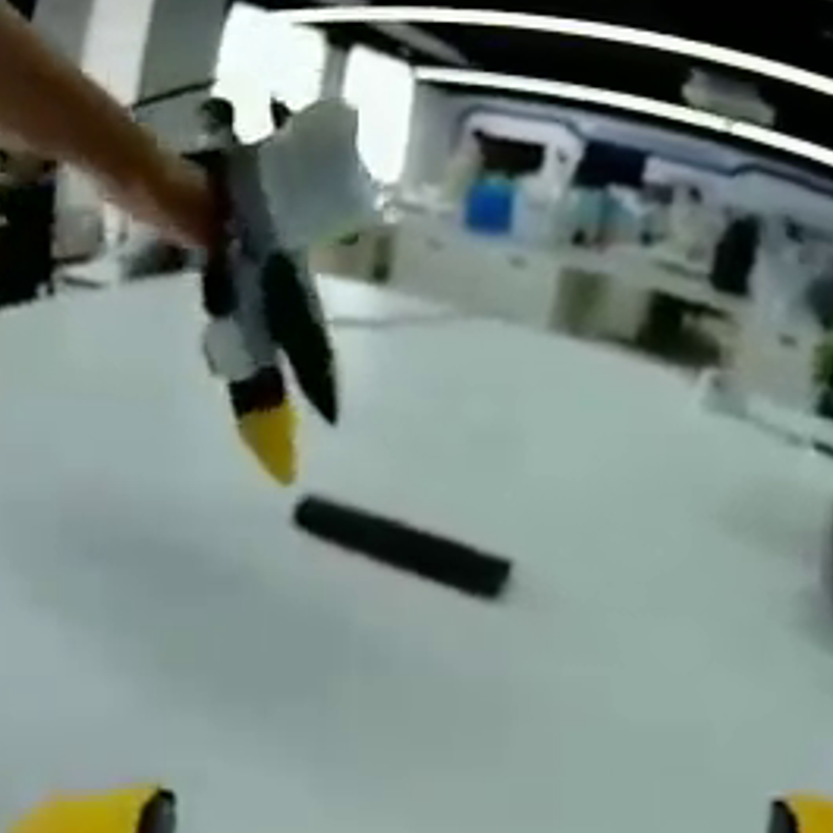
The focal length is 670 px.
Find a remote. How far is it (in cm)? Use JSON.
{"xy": [397, 545], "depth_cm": 42.4}
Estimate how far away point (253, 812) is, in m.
0.236
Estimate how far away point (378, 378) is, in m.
0.744
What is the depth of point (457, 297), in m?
2.850
